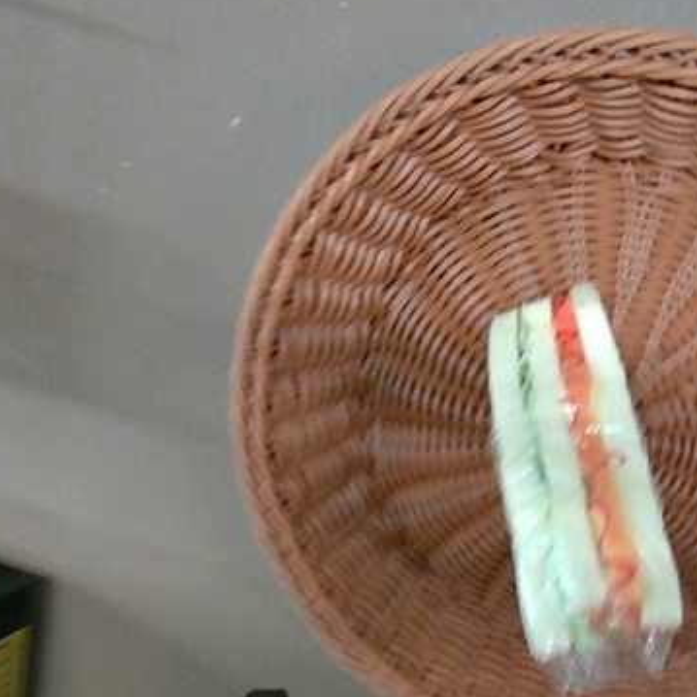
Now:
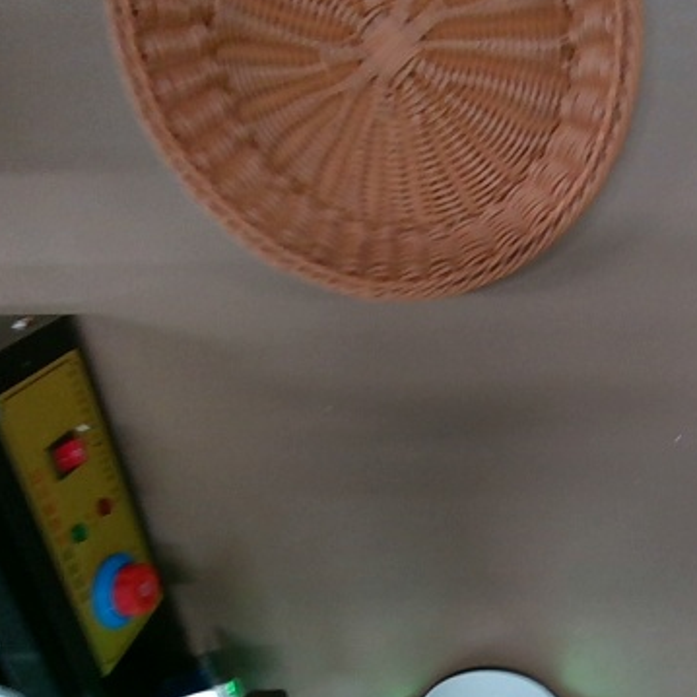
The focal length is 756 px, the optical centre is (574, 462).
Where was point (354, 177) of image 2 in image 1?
[484, 548]
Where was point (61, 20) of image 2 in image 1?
[193, 259]
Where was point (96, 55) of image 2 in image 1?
[217, 306]
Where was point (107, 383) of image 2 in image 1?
[53, 668]
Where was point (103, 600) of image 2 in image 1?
out of view
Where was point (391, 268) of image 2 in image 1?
[492, 695]
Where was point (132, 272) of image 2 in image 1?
[147, 554]
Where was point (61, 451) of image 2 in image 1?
out of view
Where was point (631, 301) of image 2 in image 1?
out of view
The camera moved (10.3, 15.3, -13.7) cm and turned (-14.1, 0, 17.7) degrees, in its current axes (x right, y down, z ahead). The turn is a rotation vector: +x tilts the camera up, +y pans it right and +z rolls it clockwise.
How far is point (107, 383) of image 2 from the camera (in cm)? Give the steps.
In image 1: (53, 668)
Lens distortion: small
With the camera's turn undone = (53, 668) rotated by (14.1, 0, -17.7) degrees = (138, 618)
Disparity in y = 618 - 383 = 235 px
Pixels from centre = 618 - 462 = 156 px
Depth = (focal length * move down - pixels from centre * move ahead) / disparity = (756 * 15.3 - 156 * (-13.7)) / 235 = (11566.8 - (-2137.2)) / 235 = 13704 / 235 = 58.3 cm
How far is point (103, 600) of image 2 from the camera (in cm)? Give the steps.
In image 1: out of view, so can't triangulate
Estimated depth ~ 56.5 cm
